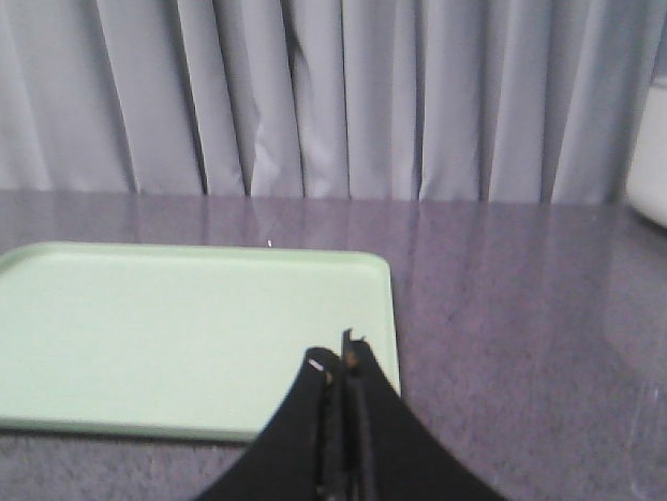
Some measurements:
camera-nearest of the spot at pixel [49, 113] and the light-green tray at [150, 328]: the light-green tray at [150, 328]
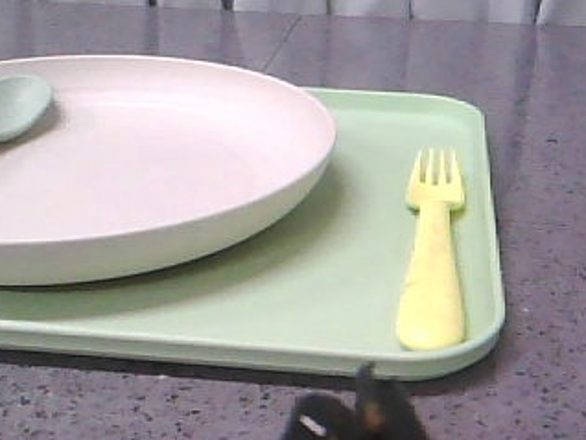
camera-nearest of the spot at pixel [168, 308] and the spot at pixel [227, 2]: the spot at pixel [168, 308]
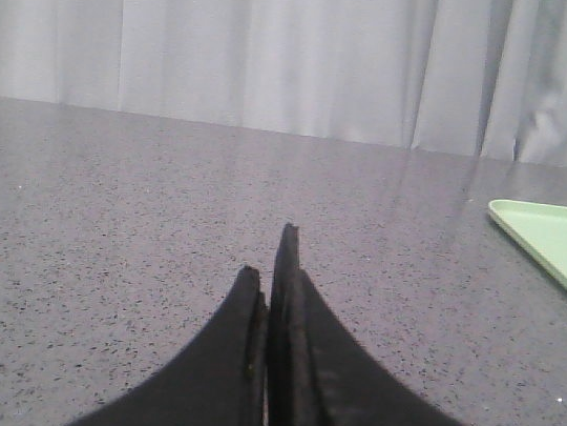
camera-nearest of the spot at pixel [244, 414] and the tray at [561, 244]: the spot at pixel [244, 414]
